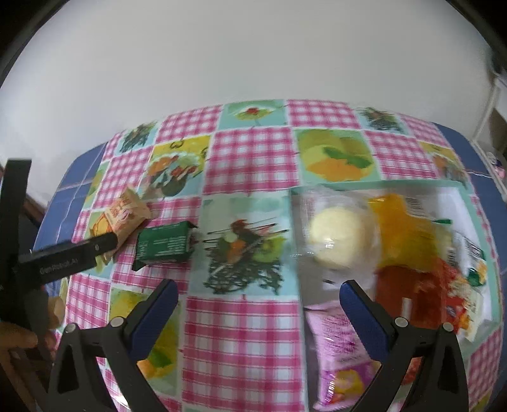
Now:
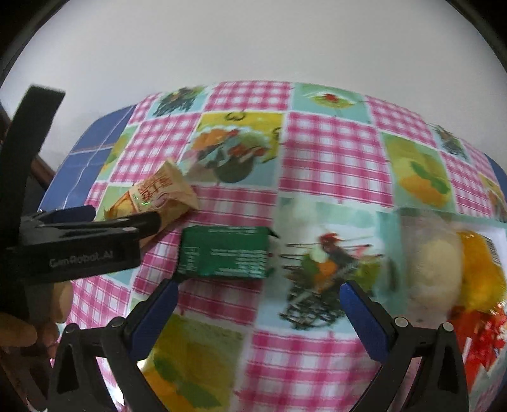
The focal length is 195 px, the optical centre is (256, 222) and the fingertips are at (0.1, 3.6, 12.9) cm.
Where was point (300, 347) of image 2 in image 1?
[220, 308]
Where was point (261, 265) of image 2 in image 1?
[182, 245]
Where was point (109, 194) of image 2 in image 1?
[92, 218]
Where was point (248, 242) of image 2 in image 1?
[174, 232]
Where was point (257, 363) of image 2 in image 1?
[191, 323]
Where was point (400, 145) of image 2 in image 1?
[314, 136]
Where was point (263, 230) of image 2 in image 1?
[183, 223]
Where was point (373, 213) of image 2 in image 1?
[278, 198]
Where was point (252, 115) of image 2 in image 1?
[188, 141]
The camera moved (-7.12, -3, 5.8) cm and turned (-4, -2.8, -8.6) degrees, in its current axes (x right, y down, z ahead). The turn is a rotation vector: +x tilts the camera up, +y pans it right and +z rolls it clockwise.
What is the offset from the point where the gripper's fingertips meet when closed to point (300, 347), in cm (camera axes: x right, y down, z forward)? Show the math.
Same point in image 1: (220, 308)
Lens distortion: too large to triangulate
Estimated depth ≈ 12.6 cm
Right of the camera ≈ 3.4 cm
Down from the camera ≈ 9.6 cm
From the fingertips = (right, down, depth) - fingertips = (3.4, 9.6, 12.6) - (0.1, 3.6, 12.9) = (3.3, 6.0, -0.3) cm
Between the fingers? no
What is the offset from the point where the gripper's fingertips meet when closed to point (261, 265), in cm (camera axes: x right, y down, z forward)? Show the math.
Same point in image 1: (182, 245)
Lens distortion: too large to triangulate
Estimated depth ≈ 13.1 cm
Right of the camera = (x - centre x) × depth / focal length = (261 - 256) × 13.1 / 195 = 0.3 cm
Down from the camera = (y - centre y) × depth / focal length = (265 - 222) × 13.1 / 195 = 2.9 cm
From the fingertips = (right, down, depth) - fingertips = (0.3, 2.9, 13.1) - (0.1, 3.6, 12.9) = (0.2, -0.7, 0.2) cm
Between the fingers? yes
